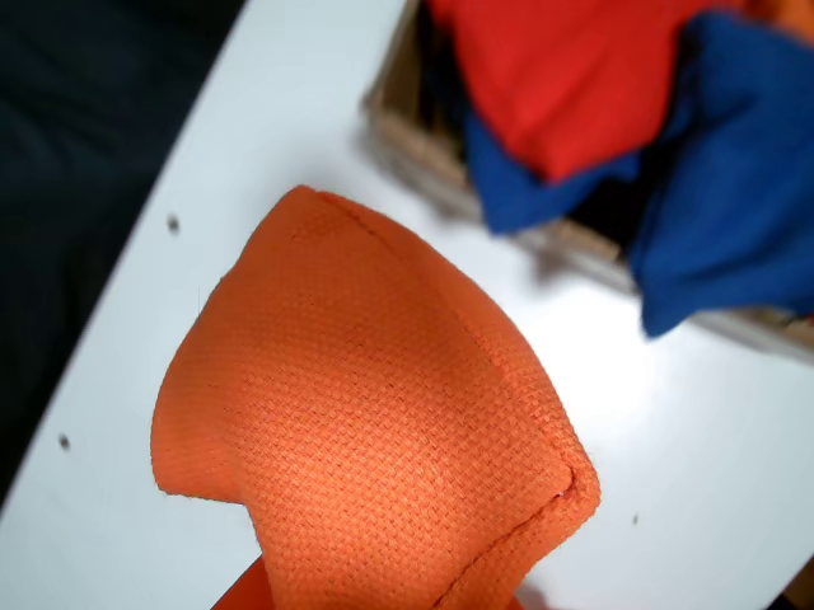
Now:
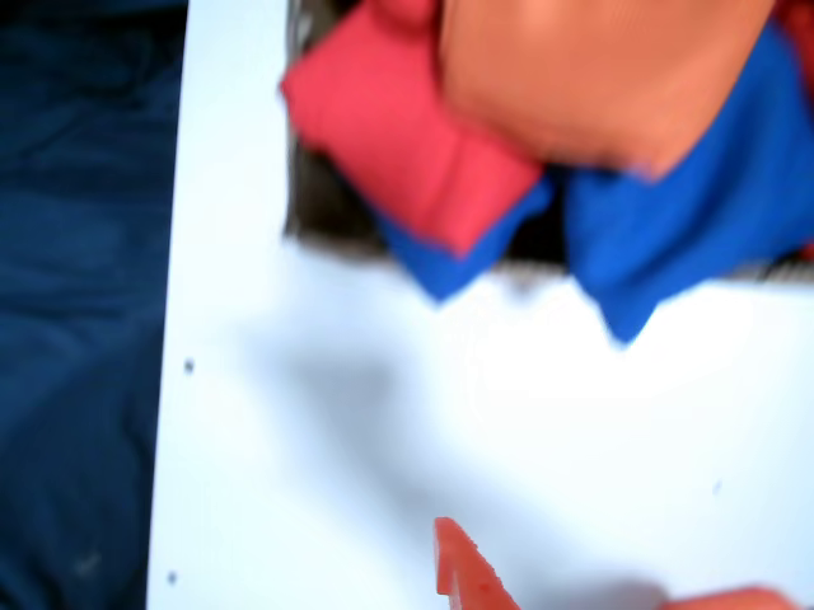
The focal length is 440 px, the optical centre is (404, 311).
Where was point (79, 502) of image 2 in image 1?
out of view
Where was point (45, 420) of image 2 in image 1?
out of view
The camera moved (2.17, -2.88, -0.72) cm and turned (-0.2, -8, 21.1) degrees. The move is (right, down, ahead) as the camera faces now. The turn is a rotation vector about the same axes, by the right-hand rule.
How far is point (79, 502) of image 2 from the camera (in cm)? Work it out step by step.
In image 1: out of view, so can't triangulate
Depth: about 37.2 cm
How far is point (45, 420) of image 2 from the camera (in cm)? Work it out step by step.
In image 1: out of view, so can't triangulate
Depth: about 34.7 cm
